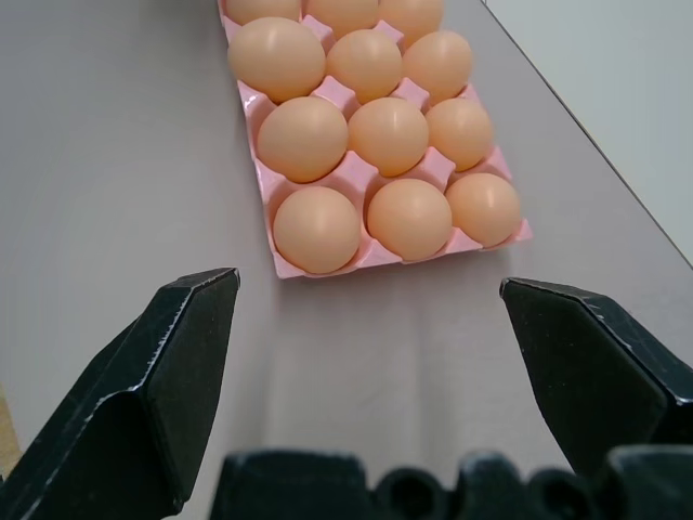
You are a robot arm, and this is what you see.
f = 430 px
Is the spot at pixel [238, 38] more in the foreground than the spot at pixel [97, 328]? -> no
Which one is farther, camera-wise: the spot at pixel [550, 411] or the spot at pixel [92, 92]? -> spot at pixel [92, 92]
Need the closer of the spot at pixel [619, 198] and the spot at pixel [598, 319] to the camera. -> spot at pixel [598, 319]
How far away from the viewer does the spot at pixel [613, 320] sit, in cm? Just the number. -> 6.9
